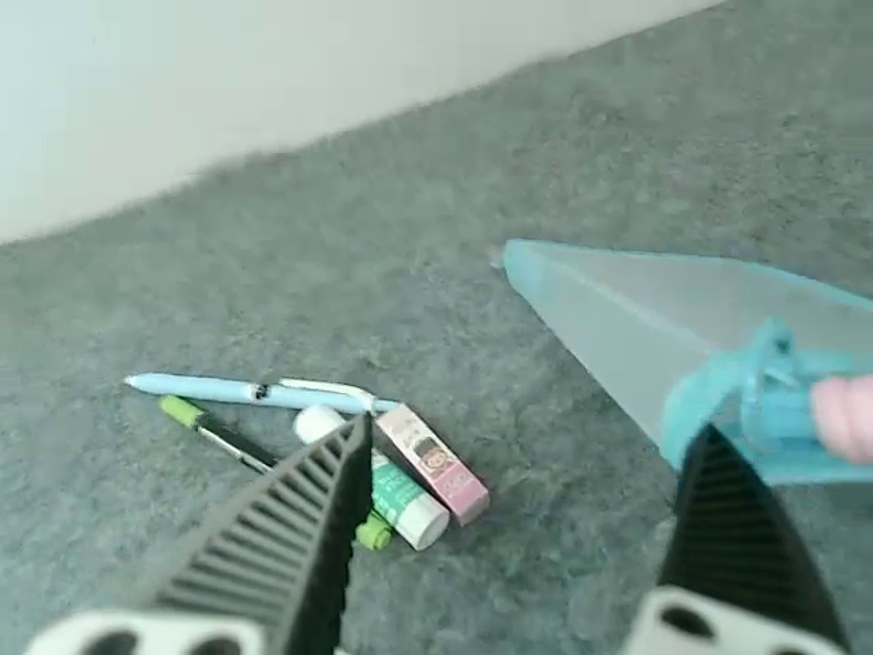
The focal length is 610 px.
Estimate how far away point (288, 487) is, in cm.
10.1
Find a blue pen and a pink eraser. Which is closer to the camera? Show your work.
Blue pen: pixel (216, 389), depth ≈ 29.4 cm
Pink eraser: pixel (453, 483), depth ≈ 24.4 cm
Depths: 24.4 < 29.4
Closer to the camera: pink eraser
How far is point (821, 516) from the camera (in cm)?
22.7
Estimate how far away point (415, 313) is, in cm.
30.8
